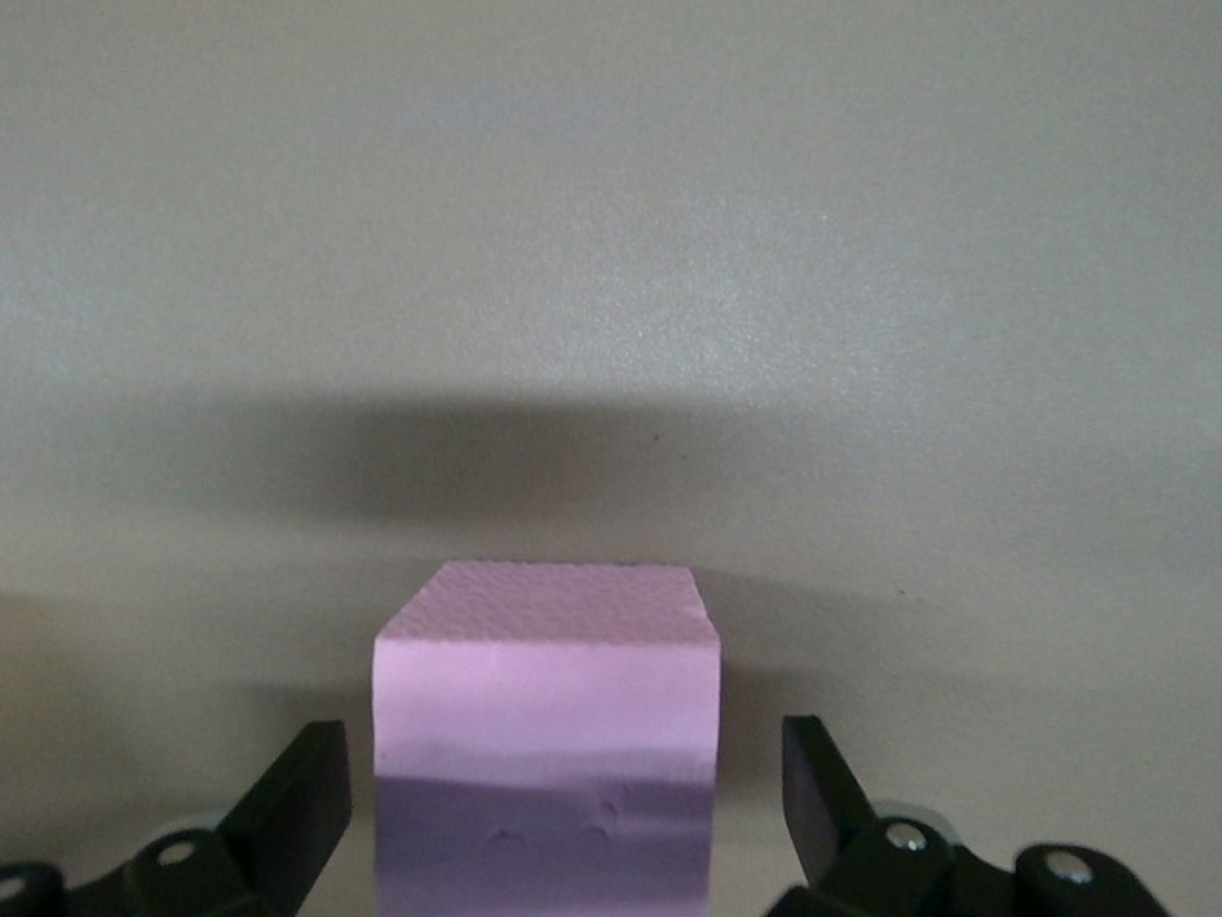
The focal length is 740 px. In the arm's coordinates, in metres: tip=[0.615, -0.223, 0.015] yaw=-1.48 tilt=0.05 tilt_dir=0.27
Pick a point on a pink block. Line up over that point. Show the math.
Pink block: at (548, 746)
Spot straight below the gripper: (566, 730)
Error right in the picture ≈ -0.001 m
Error up in the picture ≈ 0.013 m (measured in the arm's xy plane; from this camera angle, the point appears below the landing spot)
Picture right, in the arm's axes = (cos(yaw), sin(yaw)) = (cos(-1.48), sin(-1.48)) = (0.091, -0.996)
Picture up, in the arm's axes = (-sin(yaw), cos(yaw)) = (0.996, 0.091)
Move = error right × picture right + error up × picture up = -0.001 × (0.091, -0.996) + 0.013 × (0.996, 0.091) = (0.013, 0.002) m
Goal = tip + move = (0.615, -0.223) + (0.013, 0.002) = (0.628, -0.221) m
Distance to move = √(0.013² + 0.002²) = 0.013 m
Lined up before the move (within 0.02 m)? 0.013 < 0.02, so yes
